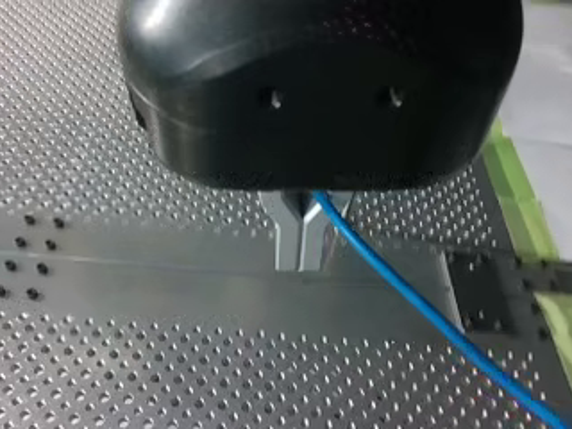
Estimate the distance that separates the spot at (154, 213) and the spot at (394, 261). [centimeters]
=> ~26.7 cm
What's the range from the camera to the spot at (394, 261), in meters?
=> ~0.591 m
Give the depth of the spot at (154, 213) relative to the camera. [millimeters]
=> ~594 mm
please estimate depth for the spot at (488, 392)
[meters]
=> ~0.502 m
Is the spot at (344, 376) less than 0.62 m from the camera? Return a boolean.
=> true
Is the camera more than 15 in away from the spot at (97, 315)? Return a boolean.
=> true
